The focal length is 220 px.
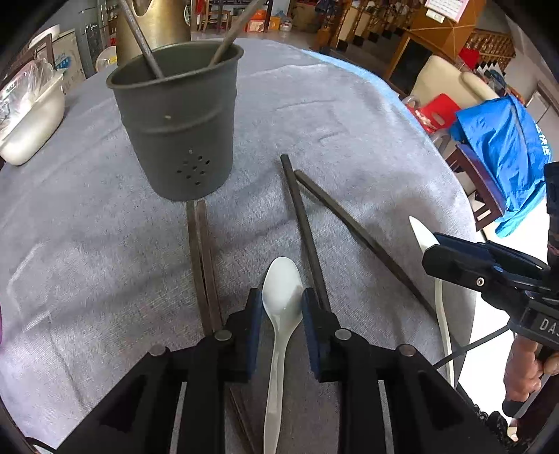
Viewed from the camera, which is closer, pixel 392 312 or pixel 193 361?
pixel 193 361

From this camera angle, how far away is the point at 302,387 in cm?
11.6

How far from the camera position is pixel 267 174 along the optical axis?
7.13 inches

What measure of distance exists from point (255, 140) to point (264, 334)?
0.177 meters

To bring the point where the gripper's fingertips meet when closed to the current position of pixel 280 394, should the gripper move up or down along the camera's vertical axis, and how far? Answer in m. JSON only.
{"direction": "down", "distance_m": 0.062}

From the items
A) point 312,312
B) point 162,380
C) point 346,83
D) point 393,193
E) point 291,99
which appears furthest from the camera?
point 346,83

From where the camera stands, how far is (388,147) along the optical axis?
0.771 ft

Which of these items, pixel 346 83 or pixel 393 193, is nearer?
pixel 393 193

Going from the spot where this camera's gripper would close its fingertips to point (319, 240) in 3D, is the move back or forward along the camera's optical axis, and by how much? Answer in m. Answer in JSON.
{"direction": "forward", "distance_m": 0.032}

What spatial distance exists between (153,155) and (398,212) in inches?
8.38

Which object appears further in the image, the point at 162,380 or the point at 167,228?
the point at 167,228

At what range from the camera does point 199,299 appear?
0.126 m

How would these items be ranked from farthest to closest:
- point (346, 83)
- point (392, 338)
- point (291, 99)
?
point (346, 83)
point (291, 99)
point (392, 338)

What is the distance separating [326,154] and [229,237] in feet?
0.440

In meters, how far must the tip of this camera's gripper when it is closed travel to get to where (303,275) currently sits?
0.027

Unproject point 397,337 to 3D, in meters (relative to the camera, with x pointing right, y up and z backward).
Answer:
(0.095, -0.078, -0.139)

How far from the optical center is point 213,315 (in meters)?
0.124

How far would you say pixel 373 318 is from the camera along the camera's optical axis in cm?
14.4

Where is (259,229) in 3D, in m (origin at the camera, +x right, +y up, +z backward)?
(-0.014, 0.007, -0.158)

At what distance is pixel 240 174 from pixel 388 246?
0.471ft

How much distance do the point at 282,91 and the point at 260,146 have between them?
140 mm

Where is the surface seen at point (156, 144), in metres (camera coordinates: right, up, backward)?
(-0.069, 0.054, -0.098)

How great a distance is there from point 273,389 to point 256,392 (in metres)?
0.010

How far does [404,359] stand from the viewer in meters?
0.062

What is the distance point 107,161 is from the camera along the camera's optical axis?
16.1 cm

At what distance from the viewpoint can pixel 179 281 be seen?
0.430ft

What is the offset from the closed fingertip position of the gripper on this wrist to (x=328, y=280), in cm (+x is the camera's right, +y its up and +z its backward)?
(3.6, 0.5, -2.0)
